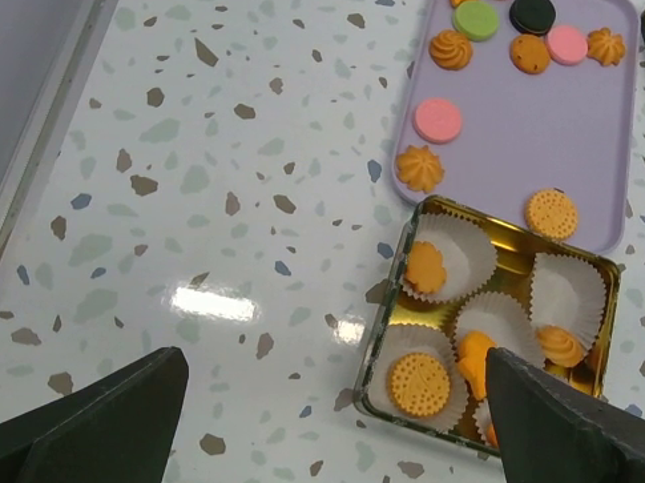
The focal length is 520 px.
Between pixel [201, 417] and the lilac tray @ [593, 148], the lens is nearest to pixel [201, 417].
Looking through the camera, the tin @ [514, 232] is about 40.0cm away.
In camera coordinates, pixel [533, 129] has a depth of 48.2cm.
